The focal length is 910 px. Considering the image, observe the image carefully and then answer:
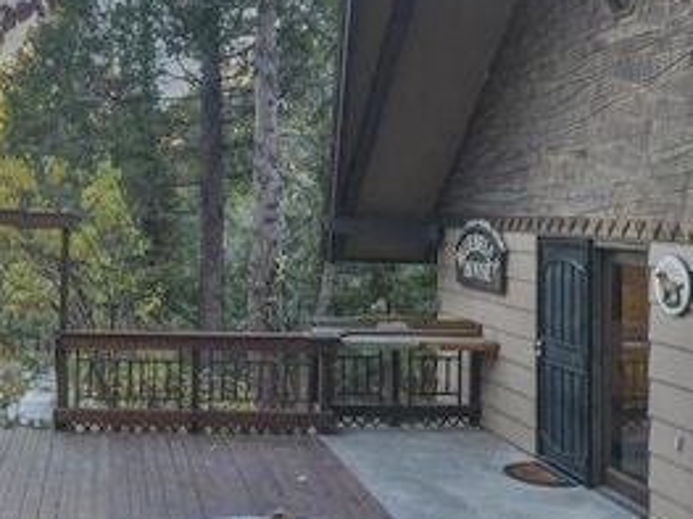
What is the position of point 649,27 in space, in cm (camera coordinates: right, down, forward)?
(194, -153, 636)

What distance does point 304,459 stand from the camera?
762 cm

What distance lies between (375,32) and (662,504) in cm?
437

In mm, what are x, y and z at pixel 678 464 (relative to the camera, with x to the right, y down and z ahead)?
(2001, 1267, 6116)

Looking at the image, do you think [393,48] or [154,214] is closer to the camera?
[393,48]

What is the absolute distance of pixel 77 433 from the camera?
798 centimetres

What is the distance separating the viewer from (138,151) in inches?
542

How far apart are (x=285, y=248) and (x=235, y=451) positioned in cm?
828

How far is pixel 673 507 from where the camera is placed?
616cm

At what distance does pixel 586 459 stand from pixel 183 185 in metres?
8.67

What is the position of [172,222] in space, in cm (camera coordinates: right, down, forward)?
(-289, -61, 1467)

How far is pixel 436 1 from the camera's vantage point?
26.4 feet

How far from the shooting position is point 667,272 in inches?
240

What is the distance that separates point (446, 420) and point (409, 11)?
3.91 meters

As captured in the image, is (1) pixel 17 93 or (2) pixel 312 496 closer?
(2) pixel 312 496

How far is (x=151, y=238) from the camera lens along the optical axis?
1450 centimetres

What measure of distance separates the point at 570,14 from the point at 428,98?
167cm

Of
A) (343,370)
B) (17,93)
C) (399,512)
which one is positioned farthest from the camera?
(17,93)

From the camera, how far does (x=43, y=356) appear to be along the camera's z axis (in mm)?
13659

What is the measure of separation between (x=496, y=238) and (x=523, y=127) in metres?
1.05

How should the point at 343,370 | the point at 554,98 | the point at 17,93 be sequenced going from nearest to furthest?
the point at 554,98
the point at 343,370
the point at 17,93

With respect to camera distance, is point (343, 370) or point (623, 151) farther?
point (343, 370)

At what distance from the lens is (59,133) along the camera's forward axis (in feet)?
44.2
